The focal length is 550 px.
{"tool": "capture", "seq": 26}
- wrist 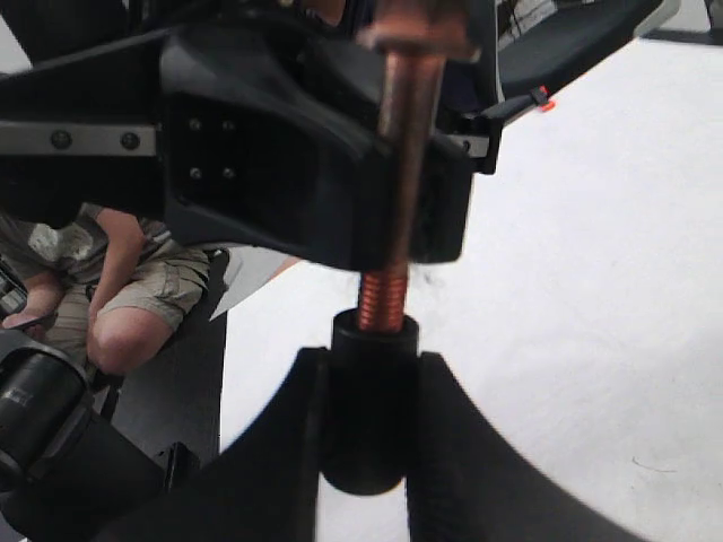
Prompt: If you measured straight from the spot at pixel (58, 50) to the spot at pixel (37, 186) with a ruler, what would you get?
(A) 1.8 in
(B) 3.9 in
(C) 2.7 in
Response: (A) 1.8 in

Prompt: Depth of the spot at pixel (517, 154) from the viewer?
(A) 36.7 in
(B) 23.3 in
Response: (B) 23.3 in

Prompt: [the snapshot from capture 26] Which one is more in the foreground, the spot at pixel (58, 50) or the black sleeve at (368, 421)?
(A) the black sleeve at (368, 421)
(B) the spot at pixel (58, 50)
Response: (A) the black sleeve at (368, 421)

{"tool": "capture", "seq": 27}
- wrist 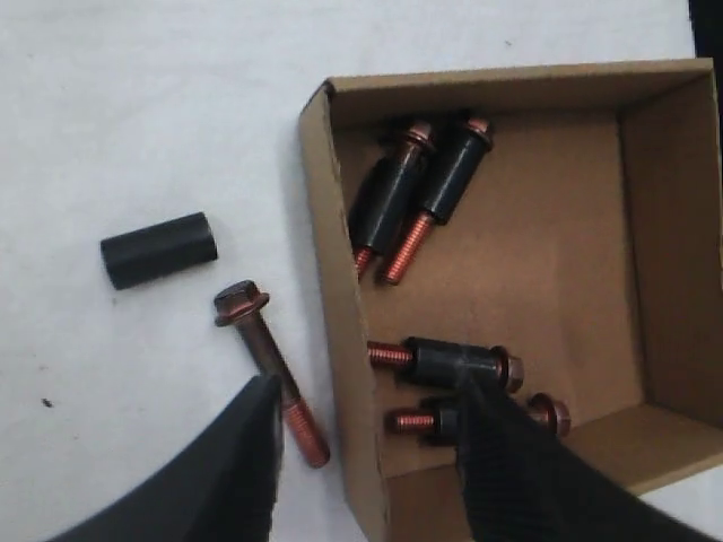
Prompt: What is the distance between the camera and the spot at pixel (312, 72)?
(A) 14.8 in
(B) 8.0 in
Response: (B) 8.0 in

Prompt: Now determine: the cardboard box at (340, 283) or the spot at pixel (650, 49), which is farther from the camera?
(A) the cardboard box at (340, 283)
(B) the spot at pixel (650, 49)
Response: (B) the spot at pixel (650, 49)

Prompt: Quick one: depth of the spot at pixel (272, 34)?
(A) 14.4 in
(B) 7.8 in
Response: (B) 7.8 in

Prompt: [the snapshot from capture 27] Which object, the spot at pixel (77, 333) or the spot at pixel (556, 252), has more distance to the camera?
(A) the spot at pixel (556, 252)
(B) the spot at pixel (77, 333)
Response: (A) the spot at pixel (556, 252)

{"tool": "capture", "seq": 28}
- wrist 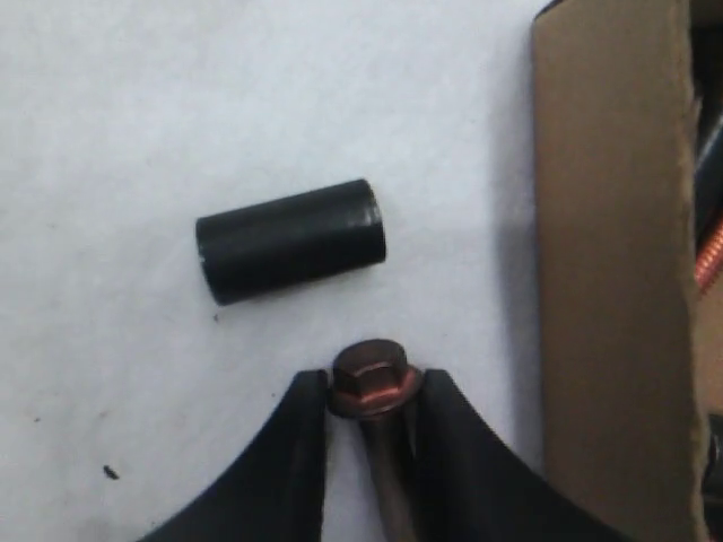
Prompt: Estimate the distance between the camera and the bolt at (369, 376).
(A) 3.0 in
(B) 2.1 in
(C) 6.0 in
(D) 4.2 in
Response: (D) 4.2 in

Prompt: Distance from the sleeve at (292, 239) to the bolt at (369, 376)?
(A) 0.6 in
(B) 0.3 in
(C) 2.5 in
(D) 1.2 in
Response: (D) 1.2 in

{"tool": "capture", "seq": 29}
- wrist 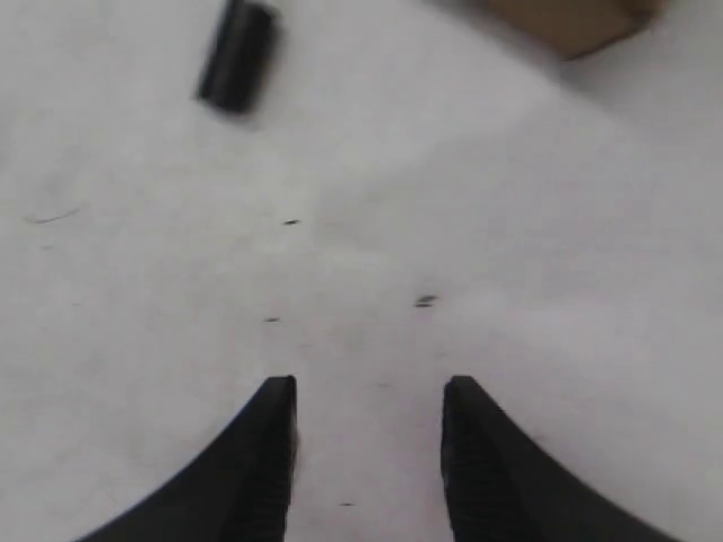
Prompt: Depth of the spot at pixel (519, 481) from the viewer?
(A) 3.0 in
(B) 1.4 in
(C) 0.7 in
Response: (A) 3.0 in

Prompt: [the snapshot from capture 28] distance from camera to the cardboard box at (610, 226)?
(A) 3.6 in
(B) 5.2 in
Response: (A) 3.6 in

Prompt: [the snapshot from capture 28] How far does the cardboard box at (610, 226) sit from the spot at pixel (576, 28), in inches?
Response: 1.4 in

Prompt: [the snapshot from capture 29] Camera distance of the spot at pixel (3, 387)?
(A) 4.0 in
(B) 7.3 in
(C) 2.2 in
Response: (B) 7.3 in

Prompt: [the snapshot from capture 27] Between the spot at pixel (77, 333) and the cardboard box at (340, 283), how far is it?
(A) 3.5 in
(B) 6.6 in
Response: (A) 3.5 in

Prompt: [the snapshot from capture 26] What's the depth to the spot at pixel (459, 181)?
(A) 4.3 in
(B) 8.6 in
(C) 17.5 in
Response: (A) 4.3 in

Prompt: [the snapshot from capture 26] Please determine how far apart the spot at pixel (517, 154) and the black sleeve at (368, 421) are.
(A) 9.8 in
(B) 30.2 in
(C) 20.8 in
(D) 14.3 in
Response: (C) 20.8 in

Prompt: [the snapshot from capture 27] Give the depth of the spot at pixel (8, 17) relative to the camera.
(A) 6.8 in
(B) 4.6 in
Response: (A) 6.8 in

